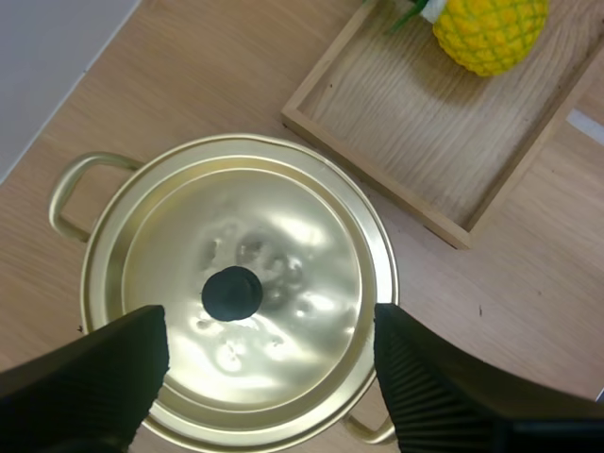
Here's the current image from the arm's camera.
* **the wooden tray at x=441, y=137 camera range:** 26.5 centimetres
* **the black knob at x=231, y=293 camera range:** 17.0 centimetres
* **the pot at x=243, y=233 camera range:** 19.8 centimetres
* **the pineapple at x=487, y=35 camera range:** 21.8 centimetres
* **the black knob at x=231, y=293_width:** 3.0 centimetres
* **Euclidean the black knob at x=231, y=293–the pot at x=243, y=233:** 3.9 centimetres
